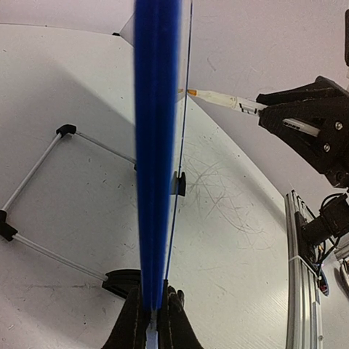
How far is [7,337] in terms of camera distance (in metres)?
0.110

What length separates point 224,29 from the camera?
24.50 inches

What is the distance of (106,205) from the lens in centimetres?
24.5

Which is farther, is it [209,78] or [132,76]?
[209,78]

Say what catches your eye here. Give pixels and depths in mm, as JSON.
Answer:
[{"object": "blue strip", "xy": [157, 145], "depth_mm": 40}]

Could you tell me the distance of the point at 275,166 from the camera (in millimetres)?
710

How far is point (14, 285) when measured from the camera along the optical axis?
0.447 feet

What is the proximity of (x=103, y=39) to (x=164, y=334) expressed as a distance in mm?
662

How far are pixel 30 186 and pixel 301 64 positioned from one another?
0.698m

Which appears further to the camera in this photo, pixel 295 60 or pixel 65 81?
pixel 295 60

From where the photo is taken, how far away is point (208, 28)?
0.635m

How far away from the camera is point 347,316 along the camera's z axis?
49.9 cm

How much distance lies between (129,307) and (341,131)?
7.29 inches

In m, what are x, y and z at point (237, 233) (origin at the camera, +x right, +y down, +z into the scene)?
(0.102, 0.095, 0.383)

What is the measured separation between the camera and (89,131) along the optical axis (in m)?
0.298

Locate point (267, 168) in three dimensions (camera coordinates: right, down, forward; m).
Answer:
(0.283, -0.018, 0.721)

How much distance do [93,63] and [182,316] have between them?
0.473 meters
